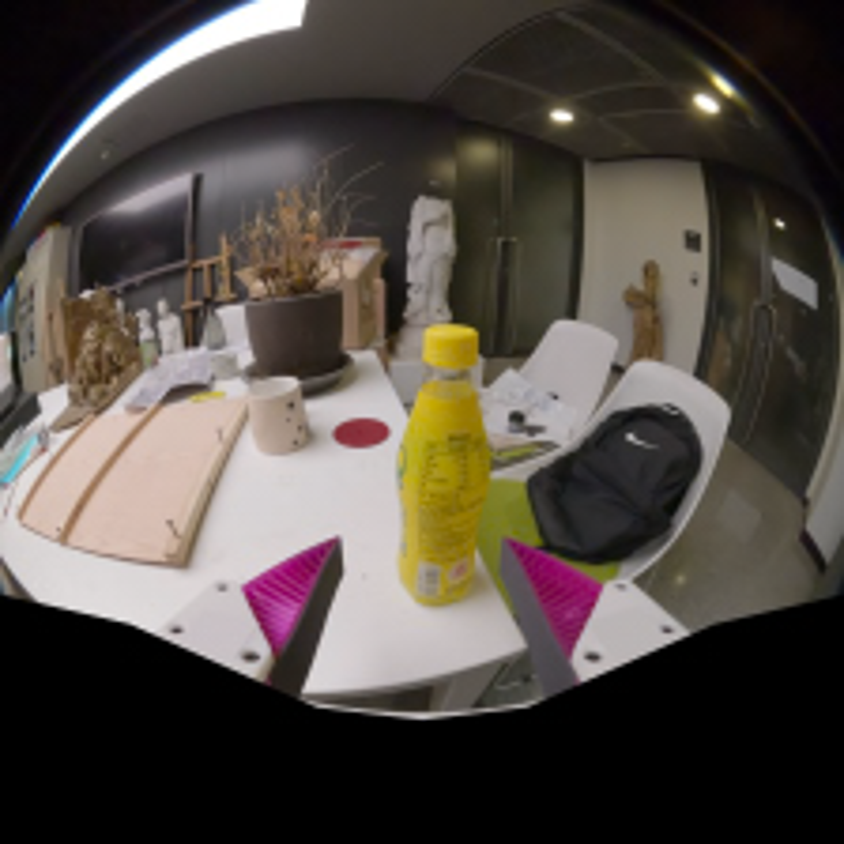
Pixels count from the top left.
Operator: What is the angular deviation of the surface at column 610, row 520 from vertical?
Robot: approx. 47 degrees
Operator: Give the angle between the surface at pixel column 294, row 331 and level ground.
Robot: approx. 86 degrees
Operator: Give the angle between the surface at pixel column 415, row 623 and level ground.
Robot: approx. 0 degrees
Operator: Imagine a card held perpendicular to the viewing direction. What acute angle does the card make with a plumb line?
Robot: approx. 27 degrees
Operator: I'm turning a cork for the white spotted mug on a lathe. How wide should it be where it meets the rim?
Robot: approx. 0.080 m
